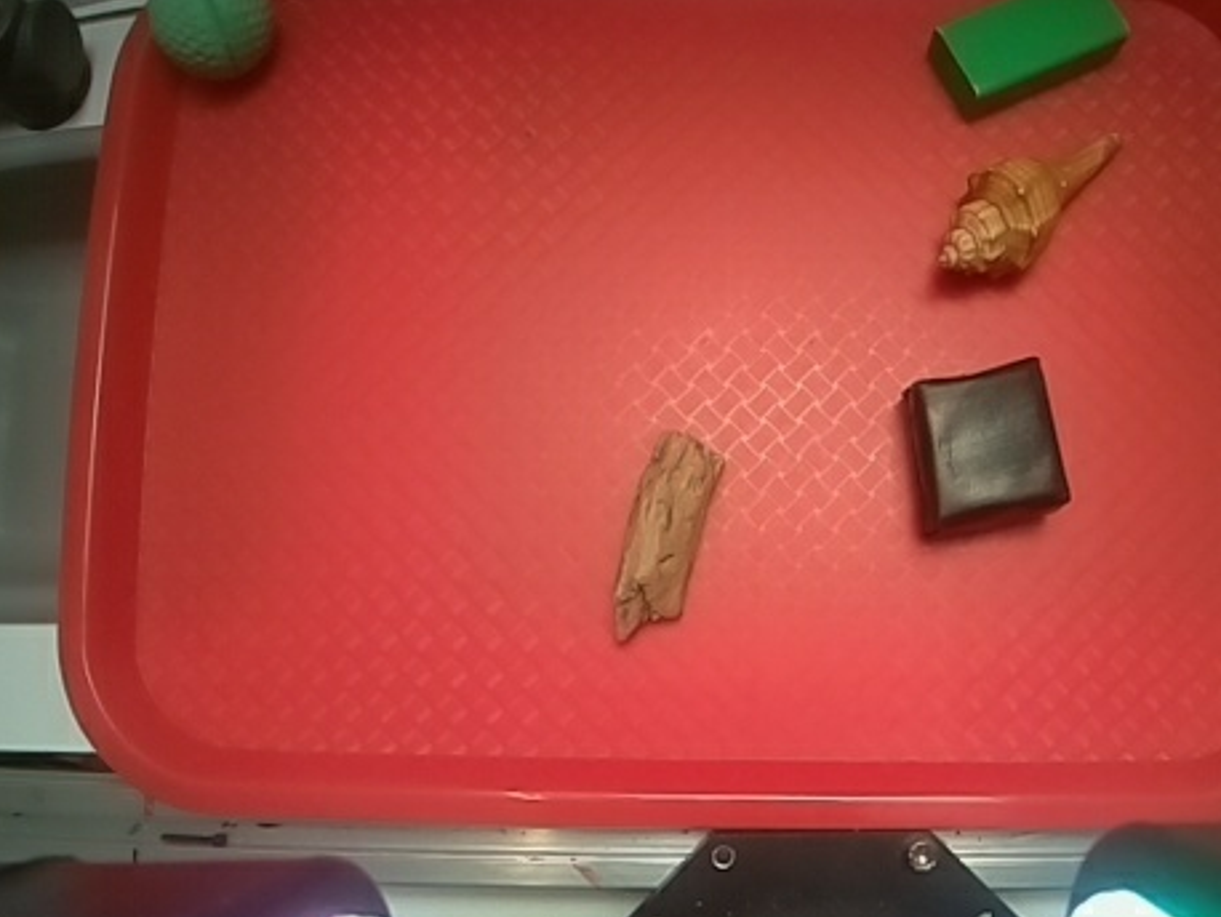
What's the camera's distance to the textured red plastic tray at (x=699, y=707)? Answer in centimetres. ~26.8 centimetres
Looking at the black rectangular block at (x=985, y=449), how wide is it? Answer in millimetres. ~42 millimetres
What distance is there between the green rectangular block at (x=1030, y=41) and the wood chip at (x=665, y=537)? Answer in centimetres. ~19.5 centimetres
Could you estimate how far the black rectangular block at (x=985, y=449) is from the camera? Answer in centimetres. ~25.1 centimetres
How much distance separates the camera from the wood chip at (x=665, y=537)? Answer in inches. ~10.2 inches
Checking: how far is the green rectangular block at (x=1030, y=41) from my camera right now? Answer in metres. ~0.266 metres
